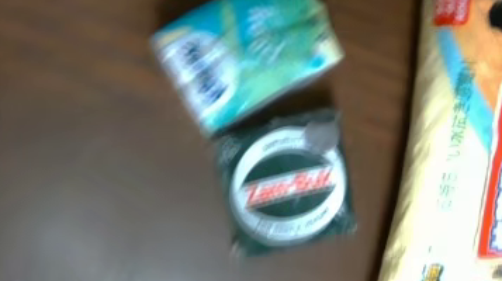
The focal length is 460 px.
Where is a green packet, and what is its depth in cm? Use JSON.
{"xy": [249, 45], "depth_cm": 20.2}
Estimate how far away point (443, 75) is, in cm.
21.3
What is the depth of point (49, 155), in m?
0.228
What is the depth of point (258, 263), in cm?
25.4
